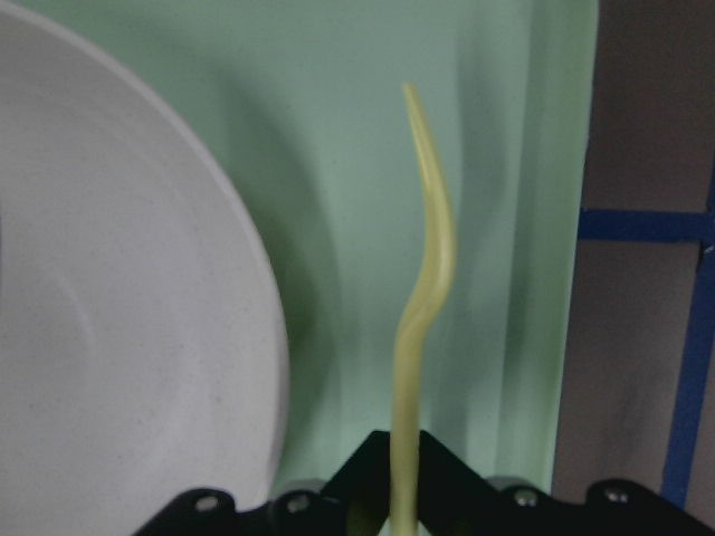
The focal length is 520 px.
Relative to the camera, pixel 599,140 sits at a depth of sixteen centimetres.
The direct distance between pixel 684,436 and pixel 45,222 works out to twenty-two centimetres.
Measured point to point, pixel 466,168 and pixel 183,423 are twelve centimetres apart.
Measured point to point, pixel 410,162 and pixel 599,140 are six centimetres apart.
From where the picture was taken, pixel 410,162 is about sixteen centimetres away.
